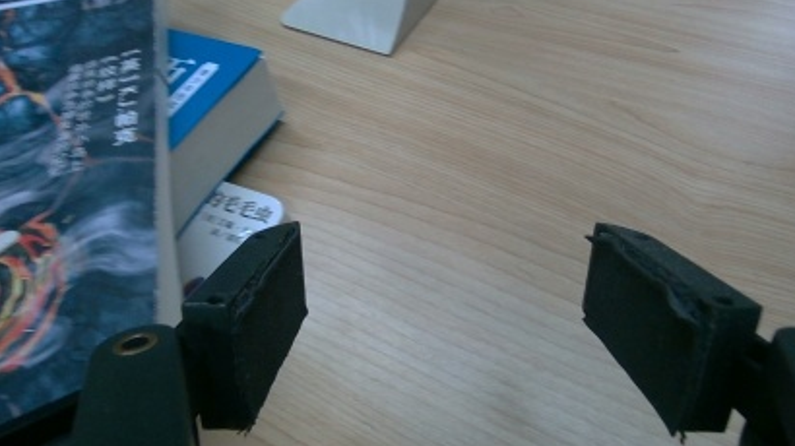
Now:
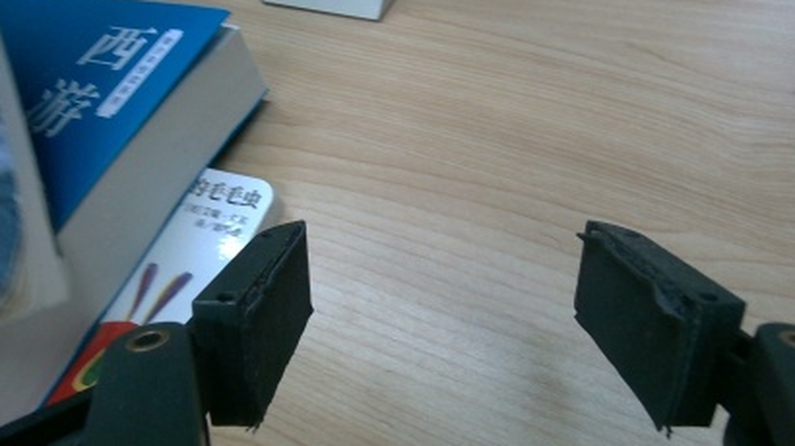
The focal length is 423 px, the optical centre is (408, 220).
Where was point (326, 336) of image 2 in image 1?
[321, 344]
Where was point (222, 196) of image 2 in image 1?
[236, 209]
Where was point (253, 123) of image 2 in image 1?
[268, 141]
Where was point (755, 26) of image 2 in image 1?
[721, 98]
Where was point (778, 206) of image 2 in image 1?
[722, 262]
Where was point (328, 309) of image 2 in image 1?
[325, 320]
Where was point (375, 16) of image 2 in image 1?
[387, 51]
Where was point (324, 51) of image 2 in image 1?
[337, 79]
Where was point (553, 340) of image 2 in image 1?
[519, 363]
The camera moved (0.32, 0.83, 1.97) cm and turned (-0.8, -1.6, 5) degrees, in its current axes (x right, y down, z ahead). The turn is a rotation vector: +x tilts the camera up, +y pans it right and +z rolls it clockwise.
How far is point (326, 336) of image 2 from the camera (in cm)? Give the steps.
Same point in image 1: (321, 344)
Lens distortion: small
Corrected for the turn = (321, 344) rotated by (0.8, 1.6, -5) degrees = (344, 344)
Parallax in x = 344 - 326 = 18 px
Pixels from centre = 344 - 408 = -64 px
Depth = (focal length * move right - pixels from centre * move ahead) / parallax = (423 * 0.32 - (-64) * 1.97) / 18 = (135.36 - (-126.08)) / 18 = 261.44 / 18 = 14.5 cm
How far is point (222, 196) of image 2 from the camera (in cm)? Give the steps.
Same point in image 1: (236, 209)
Lens distortion: small
Corrected for the turn = (236, 209) rotated by (0.8, 1.6, -5) degrees = (249, 218)
Parallax in x = 249 - 222 = 27 px
Pixels from centre = 249 - 408 = -159 px
Depth = (focal length * move right - pixels from centre * move ahead) / parallax = (423 * 0.32 - (-159) * 1.97) / 27 = (135.36 - (-313.23)) / 27 = 448.59 / 27 = 16.6 cm
